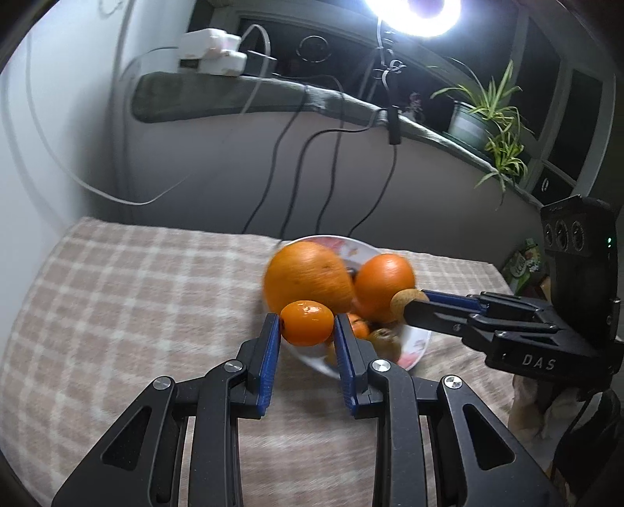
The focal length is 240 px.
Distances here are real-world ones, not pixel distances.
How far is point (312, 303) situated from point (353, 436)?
128 mm

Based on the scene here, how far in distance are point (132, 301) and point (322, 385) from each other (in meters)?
0.196

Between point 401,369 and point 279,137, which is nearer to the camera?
point 401,369

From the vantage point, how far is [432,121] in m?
0.927

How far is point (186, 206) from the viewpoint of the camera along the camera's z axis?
0.406 m

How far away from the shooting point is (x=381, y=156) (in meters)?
0.393

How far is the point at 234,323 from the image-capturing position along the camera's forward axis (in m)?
0.208

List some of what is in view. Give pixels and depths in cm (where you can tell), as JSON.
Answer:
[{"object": "small orange kumquat", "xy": [306, 322], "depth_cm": 11.1}, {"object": "flowered white plate", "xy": [417, 349], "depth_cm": 19.7}, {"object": "potted plant", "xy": [481, 116]}, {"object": "bright ring lamp", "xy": [413, 15]}, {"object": "beige checked cloth", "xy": [129, 296], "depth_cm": 19.0}]

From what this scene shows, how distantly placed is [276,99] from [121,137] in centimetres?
28.5

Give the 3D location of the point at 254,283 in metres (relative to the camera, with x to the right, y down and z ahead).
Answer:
(-0.056, 0.025, 0.248)

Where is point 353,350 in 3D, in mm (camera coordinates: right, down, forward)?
(18, 36, 88)

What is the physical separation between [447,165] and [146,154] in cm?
58.3

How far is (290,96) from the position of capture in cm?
30.2

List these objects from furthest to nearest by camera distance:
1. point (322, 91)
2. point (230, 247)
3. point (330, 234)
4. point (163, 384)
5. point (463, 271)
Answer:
point (330, 234) > point (463, 271) > point (322, 91) > point (230, 247) > point (163, 384)

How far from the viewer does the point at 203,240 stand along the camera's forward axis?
27.3 centimetres

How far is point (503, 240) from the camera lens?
1.967 feet

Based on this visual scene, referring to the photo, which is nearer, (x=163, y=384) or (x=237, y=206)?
(x=163, y=384)

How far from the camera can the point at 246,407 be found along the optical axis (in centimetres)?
6.6
